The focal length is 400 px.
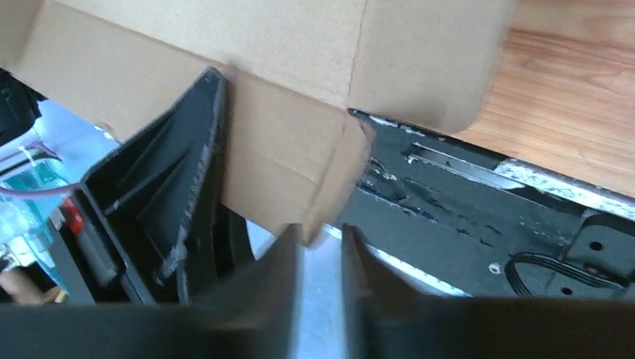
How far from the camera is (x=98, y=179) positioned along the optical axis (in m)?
0.184

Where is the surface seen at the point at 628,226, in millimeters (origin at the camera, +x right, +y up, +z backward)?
(157, -24, -200)

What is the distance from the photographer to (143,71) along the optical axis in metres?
0.218

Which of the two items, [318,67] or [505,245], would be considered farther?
[505,245]

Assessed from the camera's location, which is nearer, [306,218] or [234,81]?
[306,218]

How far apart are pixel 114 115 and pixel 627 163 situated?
0.871 feet

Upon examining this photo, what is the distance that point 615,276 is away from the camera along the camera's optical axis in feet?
0.713

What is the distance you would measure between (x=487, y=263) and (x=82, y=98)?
0.908ft

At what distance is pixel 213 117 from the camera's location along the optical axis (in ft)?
0.594

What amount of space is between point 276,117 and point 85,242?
0.098 metres

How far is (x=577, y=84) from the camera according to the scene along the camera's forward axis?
0.607ft

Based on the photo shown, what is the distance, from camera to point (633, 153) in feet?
0.610

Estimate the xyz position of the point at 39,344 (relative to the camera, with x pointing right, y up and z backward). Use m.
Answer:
(-0.022, -0.013, -0.032)

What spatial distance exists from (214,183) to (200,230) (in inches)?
0.88

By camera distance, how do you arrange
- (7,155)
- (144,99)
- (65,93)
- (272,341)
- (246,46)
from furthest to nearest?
(7,155) → (65,93) → (144,99) → (246,46) → (272,341)

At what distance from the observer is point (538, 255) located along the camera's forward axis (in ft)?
0.794

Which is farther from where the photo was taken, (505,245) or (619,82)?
(505,245)

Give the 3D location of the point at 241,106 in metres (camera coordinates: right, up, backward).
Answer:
(-0.035, 0.034, -0.186)

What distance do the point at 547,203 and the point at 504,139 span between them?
4.5 cm

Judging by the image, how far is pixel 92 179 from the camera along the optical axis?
0.183 m

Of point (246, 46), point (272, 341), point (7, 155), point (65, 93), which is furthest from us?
point (7, 155)

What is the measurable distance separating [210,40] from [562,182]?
0.197 metres

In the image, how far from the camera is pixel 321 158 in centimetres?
16.3
